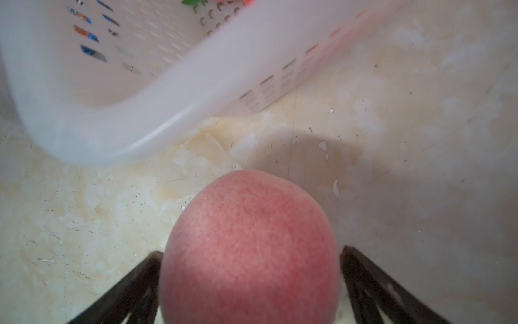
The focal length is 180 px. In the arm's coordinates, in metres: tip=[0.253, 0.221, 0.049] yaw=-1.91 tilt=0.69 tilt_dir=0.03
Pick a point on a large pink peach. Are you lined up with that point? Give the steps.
Large pink peach: pixel (251, 267)
Where the gripper would land if it went straight down: (269, 240)
Offset right in the picture ≈ 0.010 m, after correcting for the viewing angle (in raw pixels, the point is left of the landing spot)
Offset up in the picture ≈ 0.011 m, after correcting for the viewing angle (in raw pixels, the point is below the landing spot)
Picture right, in the arm's axes = (cos(yaw), sin(yaw)) = (cos(-1.91), sin(-1.91)) = (-0.333, -0.943)
Picture up, in the arm's axes = (-sin(yaw), cos(yaw)) = (0.943, -0.333)
Move = offset right × picture right + offset up × picture up = 0.010 × (-0.333, -0.943) + 0.011 × (0.943, -0.333) = (0.007, -0.013) m
Goal = tip + move = (0.253, 0.221) + (0.007, -0.013) = (0.260, 0.208) m
Length of the move = √(0.007² + (-0.013)²) = 0.015 m
Lined up (within 0.02 m)? 0.015 < 0.02, so yes
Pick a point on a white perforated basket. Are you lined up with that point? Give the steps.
White perforated basket: pixel (85, 44)
Where the gripper would land if it went straight down: (269, 240)
Offset right in the picture ≈ -0.047 m
Offset up in the picture ≈ 0.081 m
Picture right, in the arm's axes = (cos(yaw), sin(yaw)) = (cos(-1.91), sin(-1.91)) = (-0.333, -0.943)
Picture up, in the arm's axes = (-sin(yaw), cos(yaw)) = (0.943, -0.333)
Move = offset right × picture right + offset up × picture up = -0.047 × (-0.333, -0.943) + 0.081 × (0.943, -0.333) = (0.092, 0.017) m
Goal = tip + move = (0.253, 0.221) + (0.092, 0.017) = (0.345, 0.238) m
Length of the move = √(0.092² + 0.017²) = 0.094 m
Lined up (within 0.02 m)? 0.094 ≥ 0.02, so no
